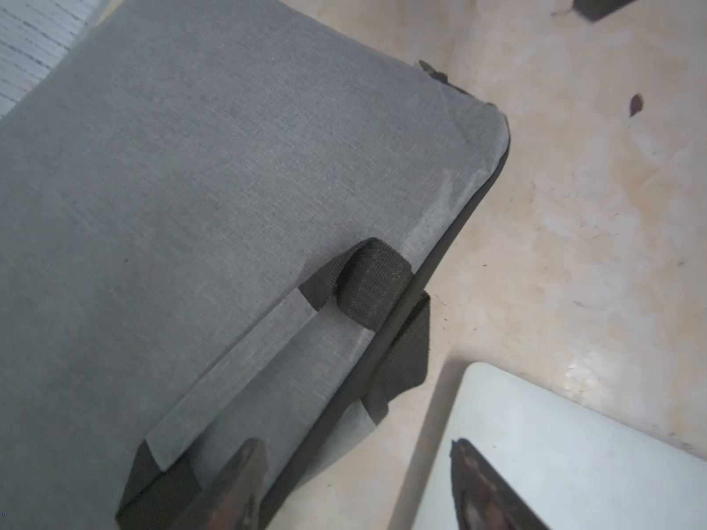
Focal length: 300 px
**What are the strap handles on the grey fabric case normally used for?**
Carrying the case

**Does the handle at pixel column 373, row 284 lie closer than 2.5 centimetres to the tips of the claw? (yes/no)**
no

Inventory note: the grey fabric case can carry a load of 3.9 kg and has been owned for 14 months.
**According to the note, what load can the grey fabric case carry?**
3.9 kg

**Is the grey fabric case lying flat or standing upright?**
The grey fabric case is lying flat.

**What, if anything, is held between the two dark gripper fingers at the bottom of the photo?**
The gripper does not appear to be holding anything between its fingers.

